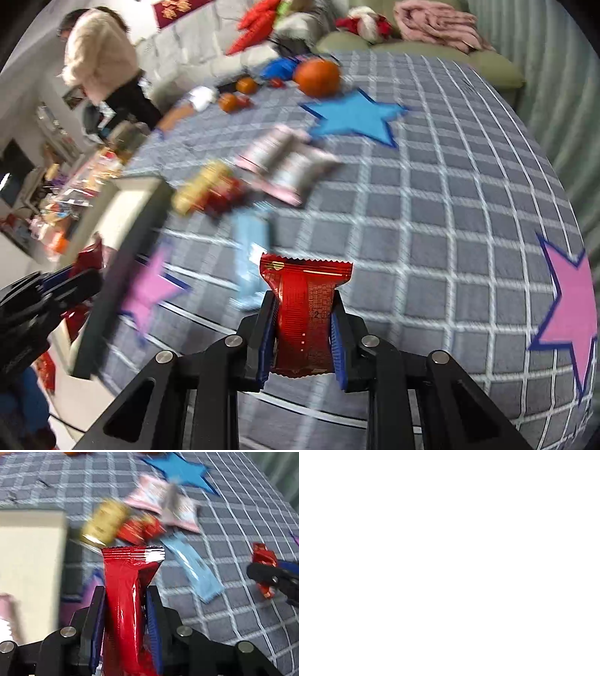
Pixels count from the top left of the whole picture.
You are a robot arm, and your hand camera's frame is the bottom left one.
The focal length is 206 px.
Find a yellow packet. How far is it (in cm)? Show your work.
Position in the image: (106, 520)
Edge pixels: (92, 513), (118, 531)
Size in pixels = √((118 - 92)² + (531 - 513)²) = 32 px
Actual size ≈ 4.4 cm
Distance = focal length × actual size / size in pixels = 206 × 4.4 / 32 = 28.3 cm
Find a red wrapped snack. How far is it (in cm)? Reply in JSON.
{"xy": [139, 527], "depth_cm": 24.9}
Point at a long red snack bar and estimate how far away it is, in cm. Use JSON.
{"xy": [129, 630], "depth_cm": 9.7}
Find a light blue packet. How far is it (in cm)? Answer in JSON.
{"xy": [193, 570], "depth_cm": 24.0}
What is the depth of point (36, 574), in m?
0.218
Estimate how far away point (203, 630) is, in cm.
20.4
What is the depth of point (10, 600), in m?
0.189
